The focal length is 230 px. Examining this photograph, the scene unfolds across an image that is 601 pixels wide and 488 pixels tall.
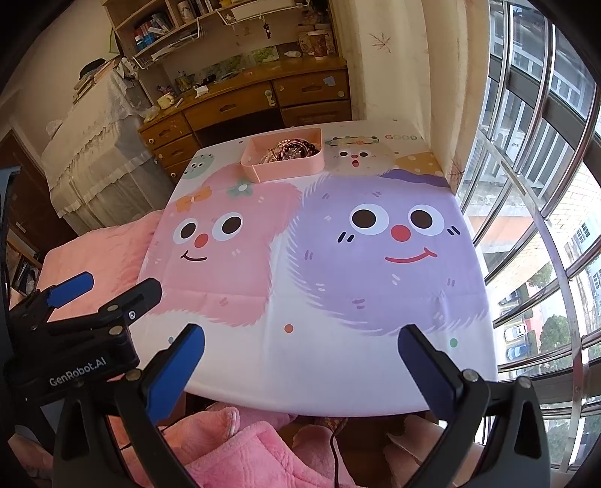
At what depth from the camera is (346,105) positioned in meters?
0.89

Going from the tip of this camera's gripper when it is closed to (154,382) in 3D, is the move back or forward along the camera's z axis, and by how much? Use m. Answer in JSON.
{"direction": "back", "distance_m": 0.068}

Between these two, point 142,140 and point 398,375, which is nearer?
point 398,375

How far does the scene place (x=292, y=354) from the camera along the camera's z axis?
288mm

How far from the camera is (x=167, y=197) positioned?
138.6 centimetres

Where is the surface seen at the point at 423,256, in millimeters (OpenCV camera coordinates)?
(186, -4, 316)

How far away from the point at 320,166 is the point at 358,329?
0.32 metres

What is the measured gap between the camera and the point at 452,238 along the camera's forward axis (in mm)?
318

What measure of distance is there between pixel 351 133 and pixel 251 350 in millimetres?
532

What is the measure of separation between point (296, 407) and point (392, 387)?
0.12 meters

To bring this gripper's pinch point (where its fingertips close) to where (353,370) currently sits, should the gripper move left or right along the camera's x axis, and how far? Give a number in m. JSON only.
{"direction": "right", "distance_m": 0.065}

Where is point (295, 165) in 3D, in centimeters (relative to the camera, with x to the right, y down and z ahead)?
(-1.1, -18.5, 43.2)

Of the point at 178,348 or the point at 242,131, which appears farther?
the point at 242,131

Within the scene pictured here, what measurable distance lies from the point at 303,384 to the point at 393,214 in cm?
30.2

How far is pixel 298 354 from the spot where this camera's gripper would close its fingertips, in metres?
0.18

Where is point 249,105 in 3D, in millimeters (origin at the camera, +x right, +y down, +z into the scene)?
(-246, -735, 903)

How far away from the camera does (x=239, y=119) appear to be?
1030mm

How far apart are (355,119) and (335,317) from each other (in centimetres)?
93.0

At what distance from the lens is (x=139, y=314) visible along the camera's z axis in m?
0.11

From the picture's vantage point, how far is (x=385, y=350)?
10.45 inches

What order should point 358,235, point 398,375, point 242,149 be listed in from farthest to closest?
1. point 242,149
2. point 358,235
3. point 398,375

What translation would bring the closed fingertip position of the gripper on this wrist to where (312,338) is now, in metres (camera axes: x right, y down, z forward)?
(0.014, 0.070, 0.165)

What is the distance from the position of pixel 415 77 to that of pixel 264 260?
22.23 inches

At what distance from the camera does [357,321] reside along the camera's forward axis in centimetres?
29.3

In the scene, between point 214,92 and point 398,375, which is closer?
point 398,375

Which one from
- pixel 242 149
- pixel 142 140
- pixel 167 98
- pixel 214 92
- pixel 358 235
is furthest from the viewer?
pixel 142 140

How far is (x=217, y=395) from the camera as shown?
0.28 metres
